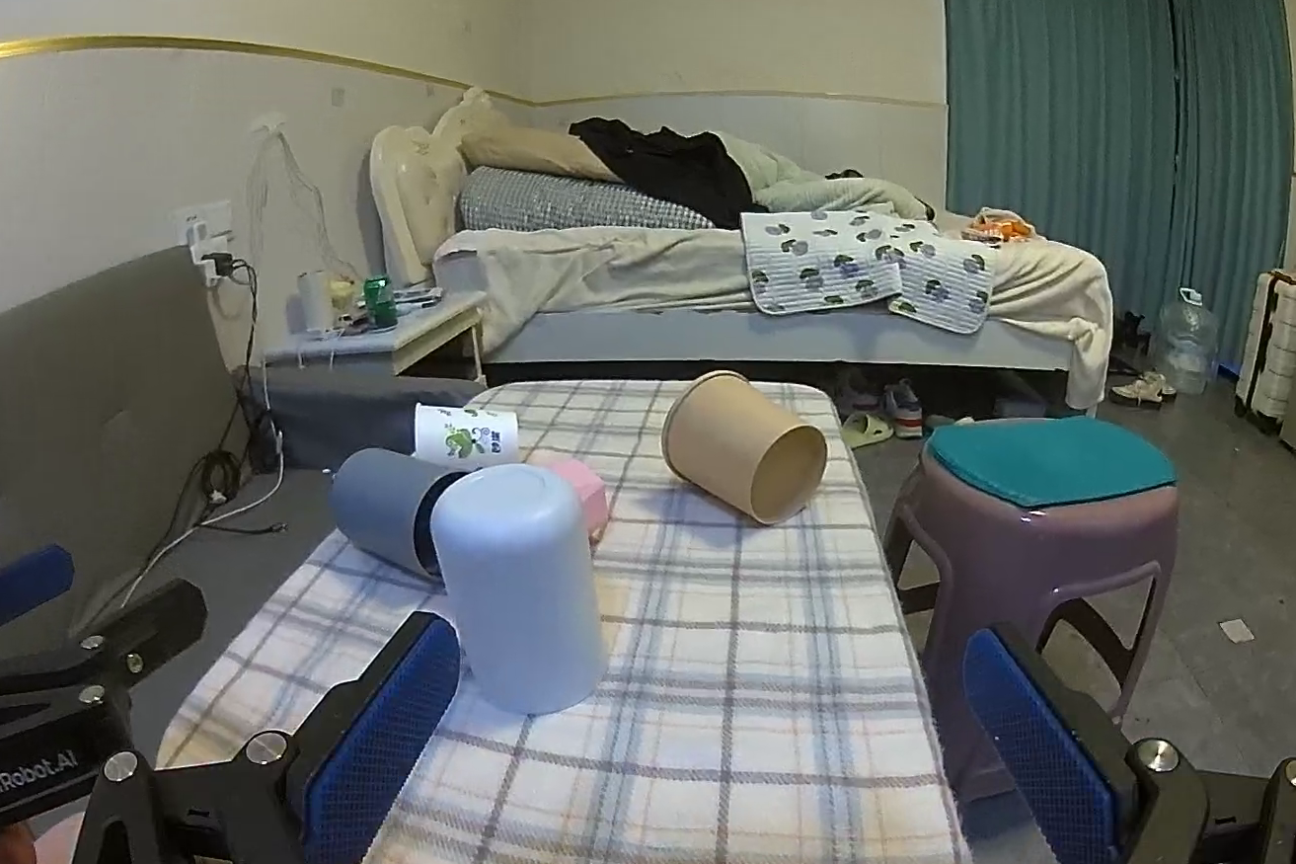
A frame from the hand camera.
Would panning the wrist camera slightly right bring the purple stool @ (1035, 518) nearer the image centre? Answer in JSON.
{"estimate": "yes"}
If you cut the photo in half but wanted to keep the teal cushion @ (1029, 460), which half would you keep, right or left? Answer in JSON.
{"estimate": "right"}
Turning the photo upside down by flipping it top to bottom, on which side would the teal cushion @ (1029, 460) appear, left or right? Answer in JSON.
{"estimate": "right"}
In which direction, leftward or rightward from the camera, would a sideways sweep of the tan cup @ (727, 437) bring it into contact with the purple stool @ (1035, 518)? Answer in JSON.
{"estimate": "rightward"}
